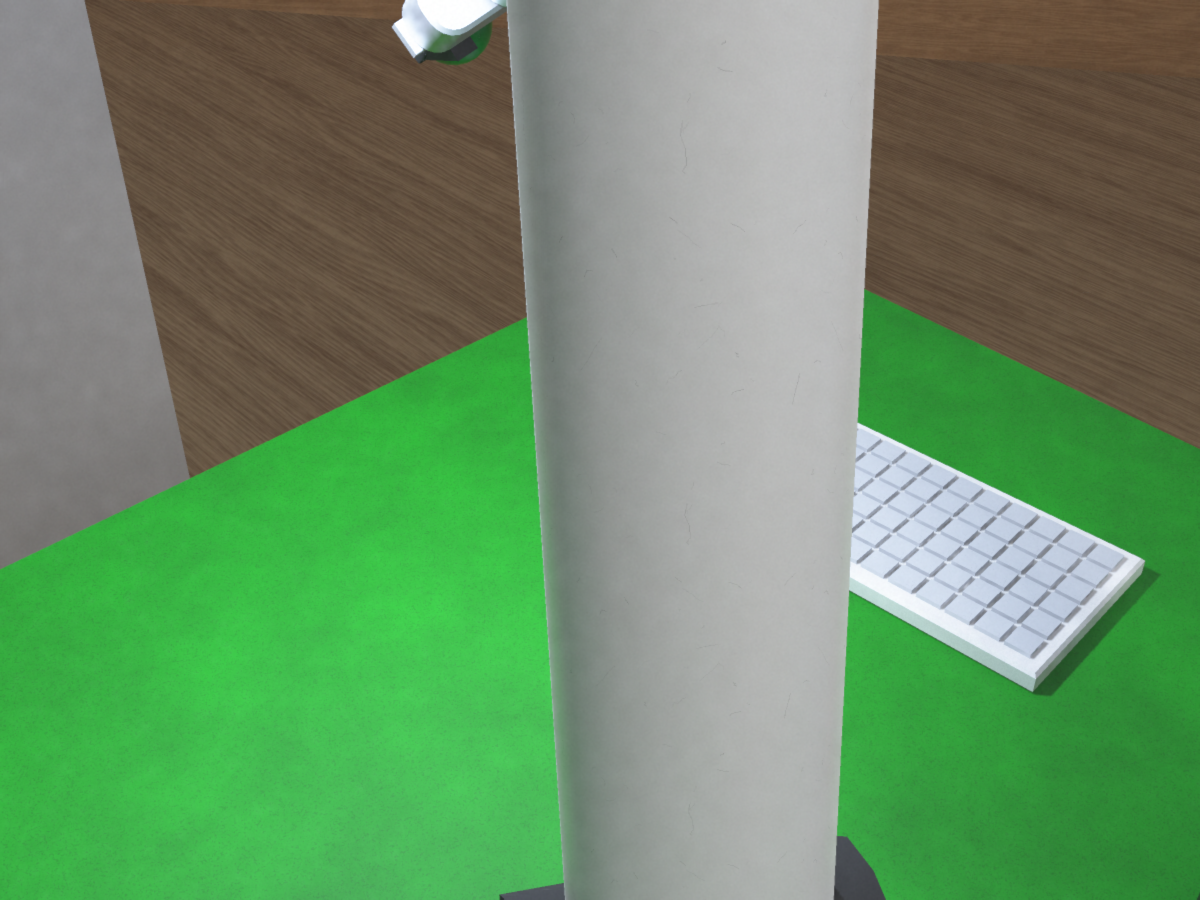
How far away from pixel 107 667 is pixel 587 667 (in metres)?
0.534

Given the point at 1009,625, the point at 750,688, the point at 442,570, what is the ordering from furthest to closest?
the point at 442,570 → the point at 1009,625 → the point at 750,688

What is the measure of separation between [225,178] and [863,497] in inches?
108.36

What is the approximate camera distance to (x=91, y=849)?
70.4 centimetres

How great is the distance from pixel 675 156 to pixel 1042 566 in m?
0.629

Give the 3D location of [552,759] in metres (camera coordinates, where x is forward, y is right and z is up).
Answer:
(0.749, -0.025, -0.161)

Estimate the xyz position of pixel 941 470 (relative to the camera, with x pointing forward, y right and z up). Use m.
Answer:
(0.915, 0.217, -0.013)

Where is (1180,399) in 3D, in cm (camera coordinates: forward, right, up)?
(264.1, 106.5, 9.3)

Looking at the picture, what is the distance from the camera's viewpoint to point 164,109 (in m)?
3.664

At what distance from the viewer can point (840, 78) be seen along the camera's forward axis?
280 mm

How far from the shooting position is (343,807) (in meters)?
0.724

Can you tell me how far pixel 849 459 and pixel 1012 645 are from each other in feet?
1.647

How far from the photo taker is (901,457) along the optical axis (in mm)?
931

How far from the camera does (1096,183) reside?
3.331 m

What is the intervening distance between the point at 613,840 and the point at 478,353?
715mm

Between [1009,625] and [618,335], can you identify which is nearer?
[618,335]

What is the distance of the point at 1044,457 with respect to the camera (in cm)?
95.4

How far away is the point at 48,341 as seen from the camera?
1.928 metres

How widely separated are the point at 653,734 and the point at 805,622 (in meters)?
0.045

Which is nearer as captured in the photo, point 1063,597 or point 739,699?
point 739,699

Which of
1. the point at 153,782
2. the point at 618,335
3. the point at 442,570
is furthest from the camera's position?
the point at 442,570

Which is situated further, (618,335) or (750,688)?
(750,688)

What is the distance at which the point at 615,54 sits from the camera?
0.271m
